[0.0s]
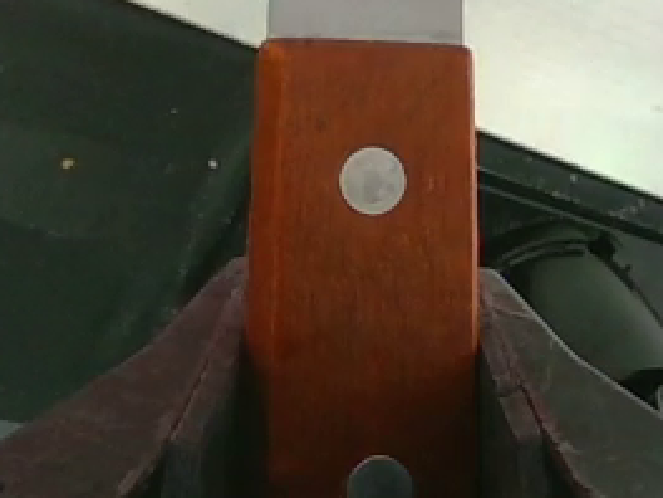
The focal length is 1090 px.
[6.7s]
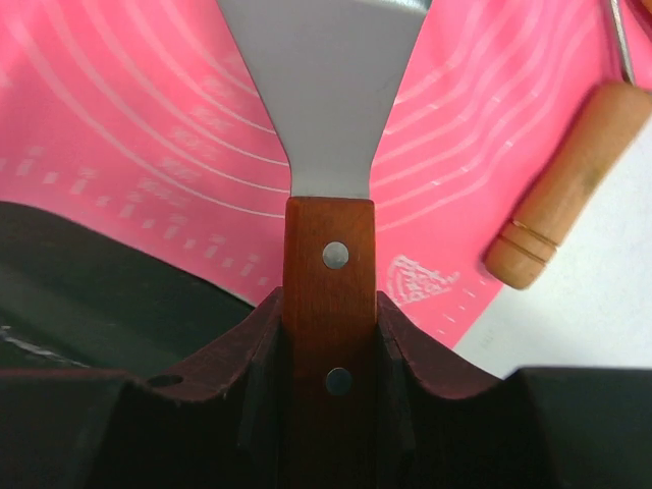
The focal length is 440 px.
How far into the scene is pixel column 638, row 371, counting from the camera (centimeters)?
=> Approx. 3.3 cm
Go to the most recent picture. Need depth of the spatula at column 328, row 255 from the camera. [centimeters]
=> Approx. 11.2 cm
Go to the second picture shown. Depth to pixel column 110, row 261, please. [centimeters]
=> Approx. 18.9 cm
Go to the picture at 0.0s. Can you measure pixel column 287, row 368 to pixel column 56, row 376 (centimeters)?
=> Approx. 20.7 cm
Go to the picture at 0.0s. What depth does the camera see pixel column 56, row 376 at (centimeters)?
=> Approx. 30.4 cm
